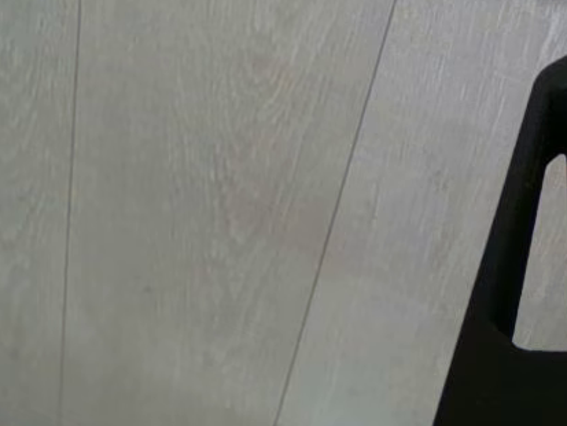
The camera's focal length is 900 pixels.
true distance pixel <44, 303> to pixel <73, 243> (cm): 9.0
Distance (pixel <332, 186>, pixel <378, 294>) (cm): 9.9
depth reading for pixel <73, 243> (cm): 79.2
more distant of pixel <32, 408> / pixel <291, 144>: pixel <32, 408>
